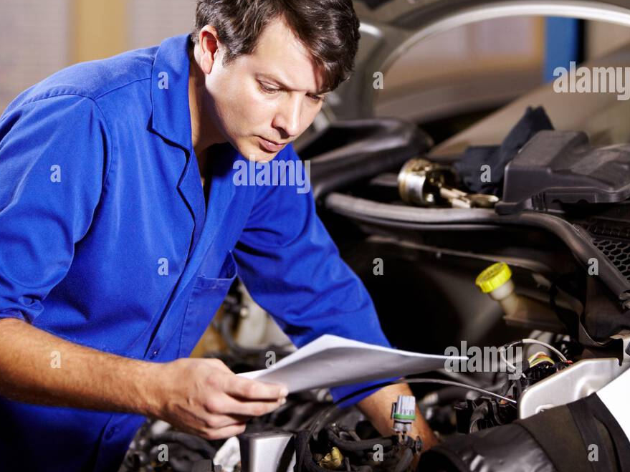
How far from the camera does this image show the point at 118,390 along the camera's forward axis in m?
0.91

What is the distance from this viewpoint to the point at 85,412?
1.24 m

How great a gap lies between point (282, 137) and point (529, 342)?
45 centimetres

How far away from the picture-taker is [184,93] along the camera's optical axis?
3.87 ft

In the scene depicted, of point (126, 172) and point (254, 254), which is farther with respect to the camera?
point (254, 254)

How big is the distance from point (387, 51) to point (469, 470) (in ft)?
4.22

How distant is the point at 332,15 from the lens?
3.52ft

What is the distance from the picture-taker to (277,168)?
1.37 m

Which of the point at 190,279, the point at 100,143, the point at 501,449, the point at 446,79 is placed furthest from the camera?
the point at 446,79

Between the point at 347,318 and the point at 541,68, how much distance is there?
9.78 ft

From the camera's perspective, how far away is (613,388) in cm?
97

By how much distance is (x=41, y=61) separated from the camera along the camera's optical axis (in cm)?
411

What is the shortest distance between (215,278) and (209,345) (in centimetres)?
86

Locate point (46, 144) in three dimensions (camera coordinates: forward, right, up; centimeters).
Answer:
(100, -33, 11)

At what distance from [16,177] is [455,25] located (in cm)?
118

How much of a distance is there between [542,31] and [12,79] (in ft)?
8.60

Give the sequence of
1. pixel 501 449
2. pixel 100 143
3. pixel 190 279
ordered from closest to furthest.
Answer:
pixel 501 449
pixel 100 143
pixel 190 279

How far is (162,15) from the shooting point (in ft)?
13.4

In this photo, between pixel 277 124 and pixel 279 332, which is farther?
pixel 279 332

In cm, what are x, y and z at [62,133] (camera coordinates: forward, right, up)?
(101, -31, 13)

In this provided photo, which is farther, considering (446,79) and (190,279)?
(446,79)

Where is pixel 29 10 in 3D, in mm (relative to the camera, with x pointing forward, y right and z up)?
(4060, -1423, 1123)

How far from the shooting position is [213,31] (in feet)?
3.64
